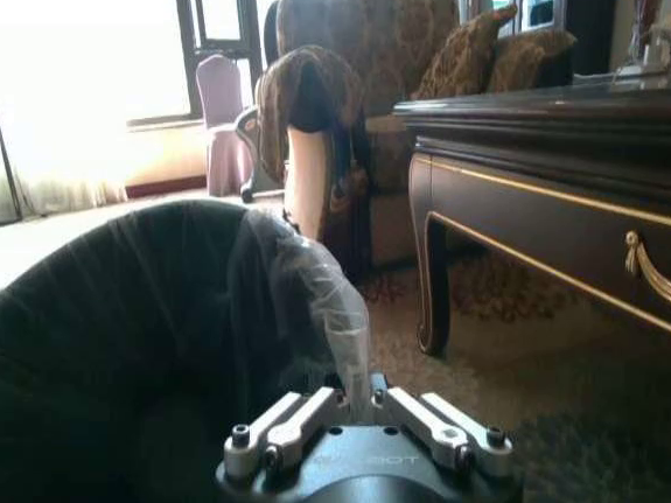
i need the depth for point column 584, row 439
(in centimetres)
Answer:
75.0 centimetres
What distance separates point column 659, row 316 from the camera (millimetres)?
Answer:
439 millimetres
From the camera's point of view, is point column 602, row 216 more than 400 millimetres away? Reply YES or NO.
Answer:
YES
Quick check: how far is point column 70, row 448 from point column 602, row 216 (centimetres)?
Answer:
58.6 centimetres
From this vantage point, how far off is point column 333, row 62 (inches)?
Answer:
50.2 inches
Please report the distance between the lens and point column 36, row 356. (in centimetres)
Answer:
20.1 centimetres
